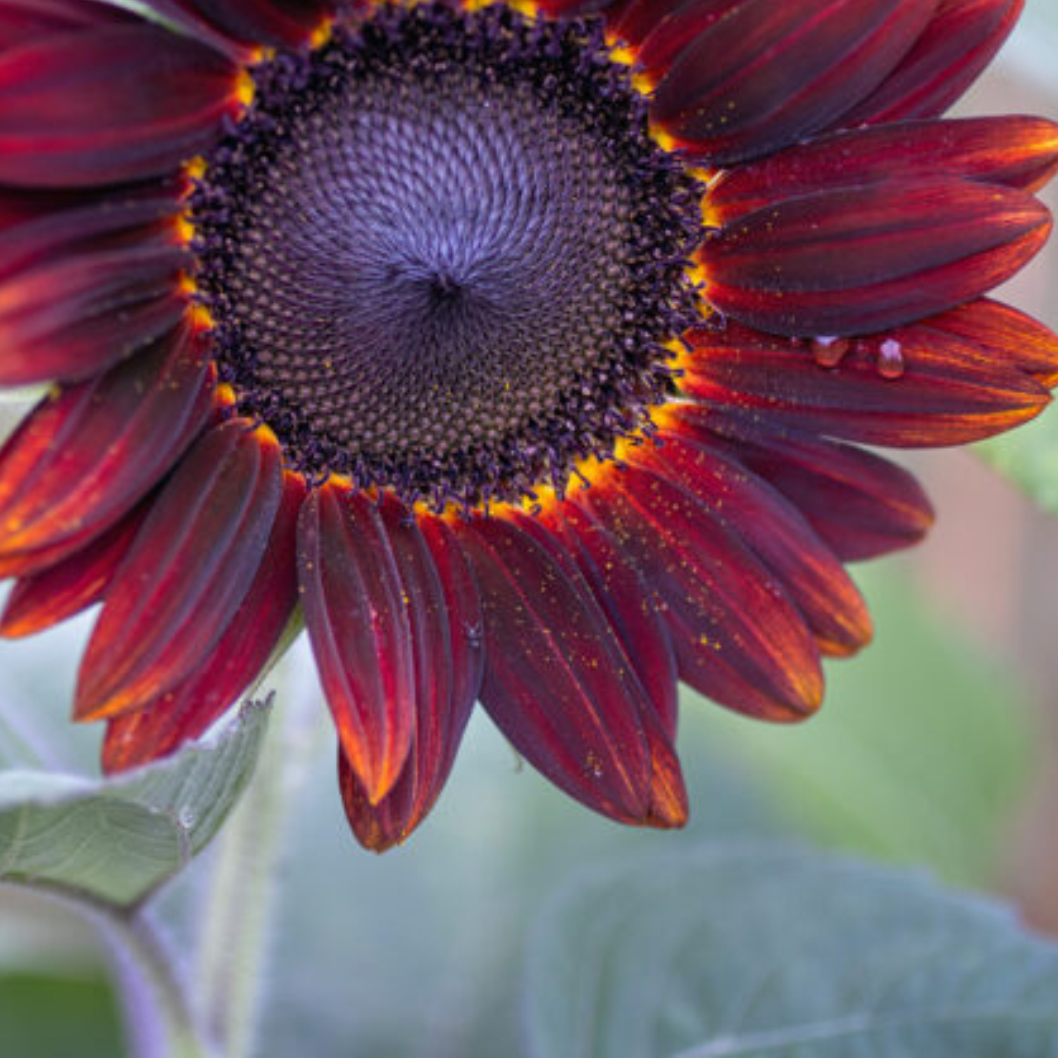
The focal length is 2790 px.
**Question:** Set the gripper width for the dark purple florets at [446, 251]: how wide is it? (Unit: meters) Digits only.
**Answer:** 0.06

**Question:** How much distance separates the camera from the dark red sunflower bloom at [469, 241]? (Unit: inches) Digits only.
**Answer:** 12

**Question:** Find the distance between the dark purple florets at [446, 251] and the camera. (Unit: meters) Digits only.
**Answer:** 0.30

